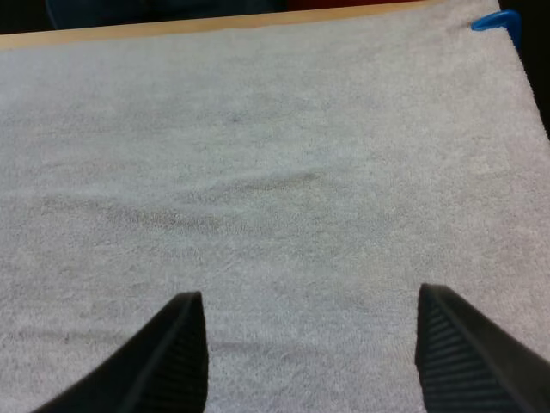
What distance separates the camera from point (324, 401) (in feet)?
1.103

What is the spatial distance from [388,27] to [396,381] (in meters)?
0.461

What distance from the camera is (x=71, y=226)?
1.566 ft

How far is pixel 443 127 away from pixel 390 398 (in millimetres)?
278

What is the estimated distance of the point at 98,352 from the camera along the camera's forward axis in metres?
0.383

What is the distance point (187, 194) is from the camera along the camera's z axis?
488mm

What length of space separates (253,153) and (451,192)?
19.1 centimetres

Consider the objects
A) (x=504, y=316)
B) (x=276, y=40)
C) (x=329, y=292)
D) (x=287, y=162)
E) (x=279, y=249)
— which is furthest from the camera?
(x=276, y=40)

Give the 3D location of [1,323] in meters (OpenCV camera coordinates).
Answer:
(-0.219, 0.085, 0.412)

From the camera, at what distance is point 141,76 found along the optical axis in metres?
0.645

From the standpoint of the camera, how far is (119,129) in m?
0.574

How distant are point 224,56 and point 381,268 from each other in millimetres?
376

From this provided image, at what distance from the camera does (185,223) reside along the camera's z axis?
462 millimetres

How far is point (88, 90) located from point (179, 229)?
0.281m

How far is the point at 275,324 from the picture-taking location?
0.379 m

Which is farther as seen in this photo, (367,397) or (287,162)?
(287,162)

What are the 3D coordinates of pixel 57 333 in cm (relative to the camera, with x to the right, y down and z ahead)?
(-16.9, 9.0, 39.9)

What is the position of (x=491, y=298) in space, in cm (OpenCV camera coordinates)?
(14.8, 5.9, 37.1)

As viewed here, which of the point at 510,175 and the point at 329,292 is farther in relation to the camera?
the point at 510,175

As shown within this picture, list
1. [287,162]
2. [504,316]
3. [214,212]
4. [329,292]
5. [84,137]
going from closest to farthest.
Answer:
[504,316] < [329,292] < [214,212] < [287,162] < [84,137]

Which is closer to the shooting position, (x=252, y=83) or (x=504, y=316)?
(x=504, y=316)

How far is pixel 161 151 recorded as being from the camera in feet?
1.761

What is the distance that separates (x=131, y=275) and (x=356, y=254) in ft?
0.602
